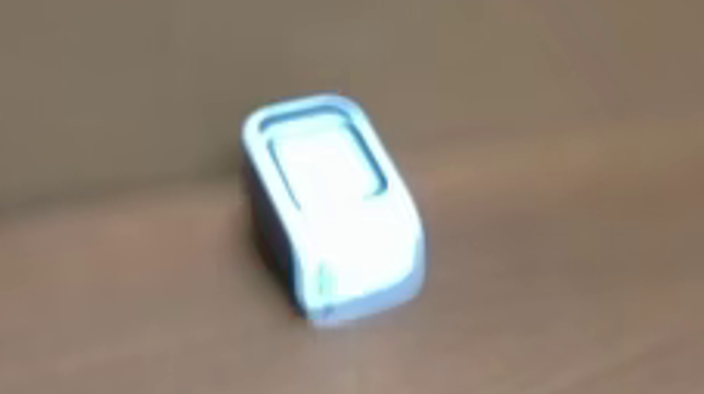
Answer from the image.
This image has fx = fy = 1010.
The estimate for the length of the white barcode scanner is 151 mm.
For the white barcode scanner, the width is 104 mm.
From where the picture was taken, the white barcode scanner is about 650 mm away.
